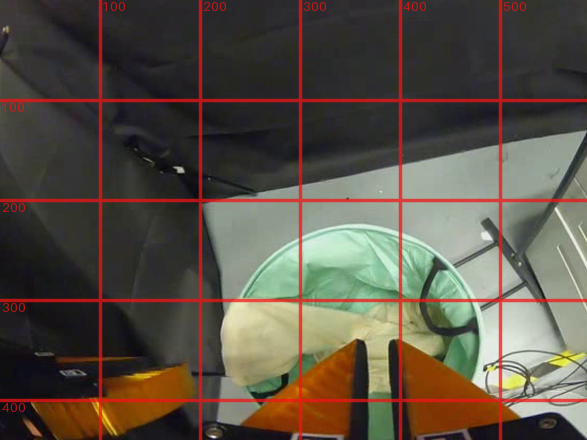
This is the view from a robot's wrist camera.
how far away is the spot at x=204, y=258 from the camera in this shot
44.9in
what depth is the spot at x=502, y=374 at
26.3in
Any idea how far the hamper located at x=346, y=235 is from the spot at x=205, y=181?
29.3in
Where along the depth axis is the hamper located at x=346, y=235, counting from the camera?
22.8in
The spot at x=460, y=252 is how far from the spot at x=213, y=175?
33.9in
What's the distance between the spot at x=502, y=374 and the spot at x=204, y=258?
39.7in
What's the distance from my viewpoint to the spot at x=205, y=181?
46.2in
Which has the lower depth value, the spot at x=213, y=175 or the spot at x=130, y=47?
the spot at x=130, y=47
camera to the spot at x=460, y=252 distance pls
35.5in
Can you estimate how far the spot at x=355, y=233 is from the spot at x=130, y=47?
29.1in
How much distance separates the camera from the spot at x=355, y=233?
22.6in
